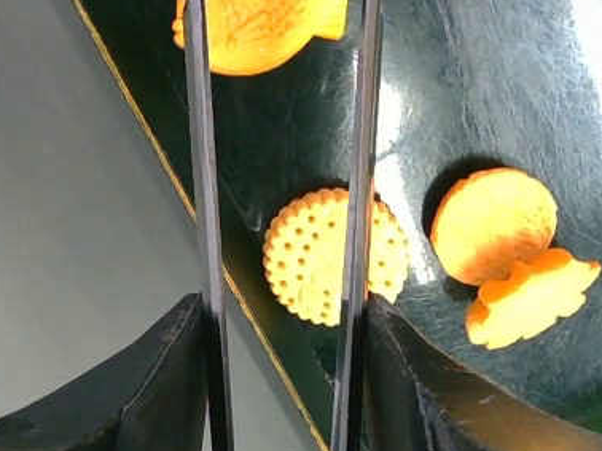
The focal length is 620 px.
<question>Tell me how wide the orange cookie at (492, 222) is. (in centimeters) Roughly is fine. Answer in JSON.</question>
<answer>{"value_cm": 4}</answer>
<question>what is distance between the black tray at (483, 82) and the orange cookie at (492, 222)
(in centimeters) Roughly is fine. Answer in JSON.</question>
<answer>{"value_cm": 4}</answer>
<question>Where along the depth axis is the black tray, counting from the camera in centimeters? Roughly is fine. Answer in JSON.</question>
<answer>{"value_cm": 20}</answer>
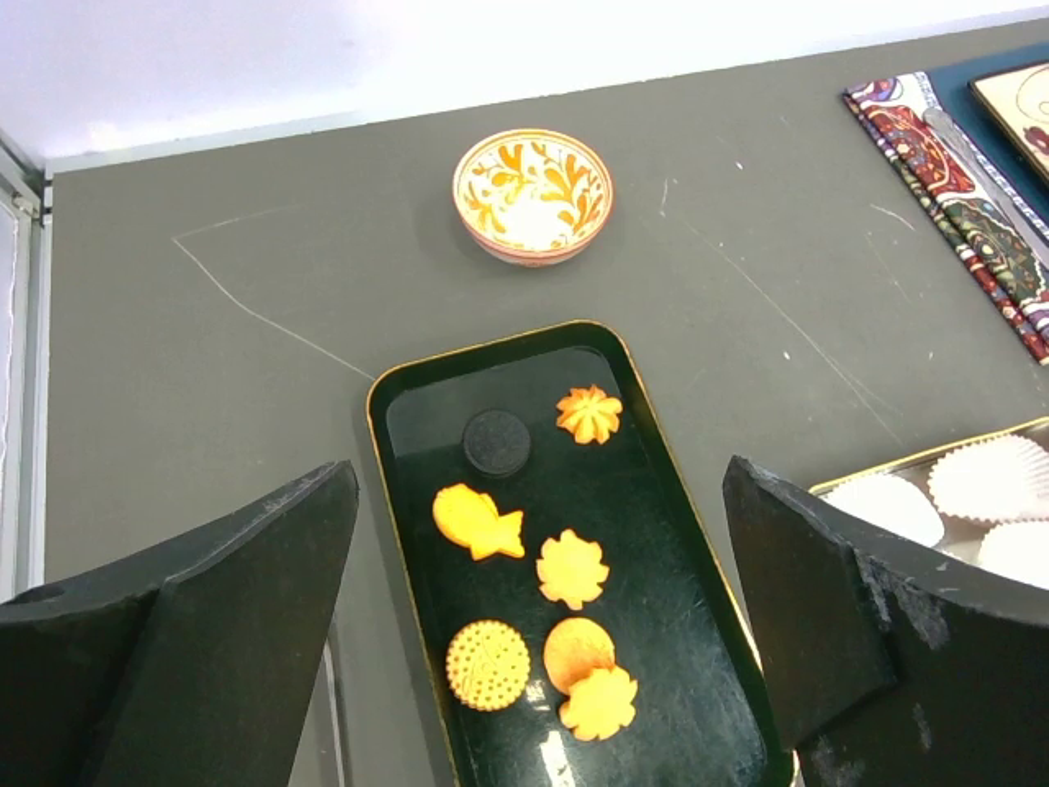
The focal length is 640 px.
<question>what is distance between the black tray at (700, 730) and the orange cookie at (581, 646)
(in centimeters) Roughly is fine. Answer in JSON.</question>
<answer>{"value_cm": 8}</answer>
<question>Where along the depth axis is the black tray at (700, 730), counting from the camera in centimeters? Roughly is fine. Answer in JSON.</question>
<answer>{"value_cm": 36}</answer>
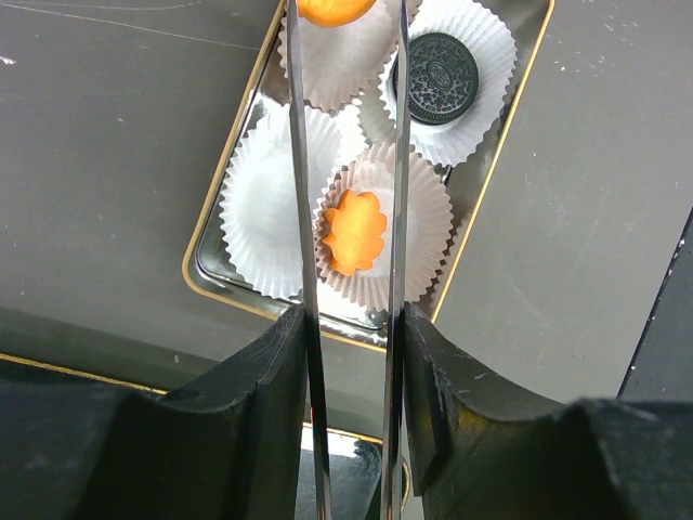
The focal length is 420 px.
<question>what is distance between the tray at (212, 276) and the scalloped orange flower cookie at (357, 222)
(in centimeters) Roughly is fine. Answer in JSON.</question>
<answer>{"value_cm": 8}</answer>
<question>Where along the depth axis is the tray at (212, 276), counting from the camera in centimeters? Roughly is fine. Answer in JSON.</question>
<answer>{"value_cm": 22}</answer>
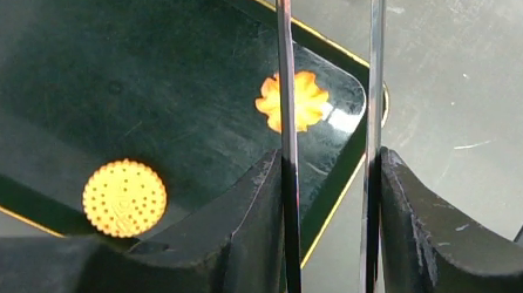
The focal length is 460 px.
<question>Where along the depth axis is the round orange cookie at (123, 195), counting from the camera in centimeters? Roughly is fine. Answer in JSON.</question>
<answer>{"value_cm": 28}</answer>
